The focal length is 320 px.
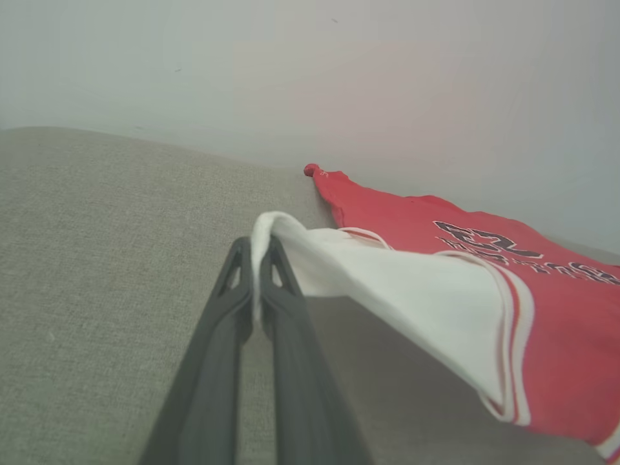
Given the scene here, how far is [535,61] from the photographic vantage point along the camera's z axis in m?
0.483

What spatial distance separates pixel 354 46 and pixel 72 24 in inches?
16.01

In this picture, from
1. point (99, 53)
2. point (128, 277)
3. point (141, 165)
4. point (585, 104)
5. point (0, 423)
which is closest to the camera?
point (0, 423)

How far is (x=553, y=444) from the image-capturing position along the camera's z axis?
0.222 meters

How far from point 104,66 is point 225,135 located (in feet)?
0.685

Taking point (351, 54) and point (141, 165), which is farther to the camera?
point (351, 54)

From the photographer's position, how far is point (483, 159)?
58.6 centimetres

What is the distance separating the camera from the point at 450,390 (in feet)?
0.740

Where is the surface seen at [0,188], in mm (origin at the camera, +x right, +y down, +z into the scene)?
(-266, -38, 237)

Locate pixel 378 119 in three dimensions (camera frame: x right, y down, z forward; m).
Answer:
(0.110, -0.183, 0.525)

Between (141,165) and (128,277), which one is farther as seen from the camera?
(141,165)

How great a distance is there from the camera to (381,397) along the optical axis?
0.206 metres

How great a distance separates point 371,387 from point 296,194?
0.703 feet

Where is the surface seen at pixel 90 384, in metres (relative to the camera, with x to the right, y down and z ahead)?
(-0.118, 0.082, 0.158)

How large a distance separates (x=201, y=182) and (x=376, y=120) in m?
0.325

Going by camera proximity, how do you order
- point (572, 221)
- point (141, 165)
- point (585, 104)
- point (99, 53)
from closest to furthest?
point (141, 165) < point (99, 53) < point (585, 104) < point (572, 221)

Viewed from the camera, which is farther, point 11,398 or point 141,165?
point 141,165

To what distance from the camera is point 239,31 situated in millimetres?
425

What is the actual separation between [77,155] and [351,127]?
0.396 meters

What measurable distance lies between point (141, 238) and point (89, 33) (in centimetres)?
38.4

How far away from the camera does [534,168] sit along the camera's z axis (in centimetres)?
60.5

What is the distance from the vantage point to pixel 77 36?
1.335ft

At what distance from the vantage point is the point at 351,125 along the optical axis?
0.527m
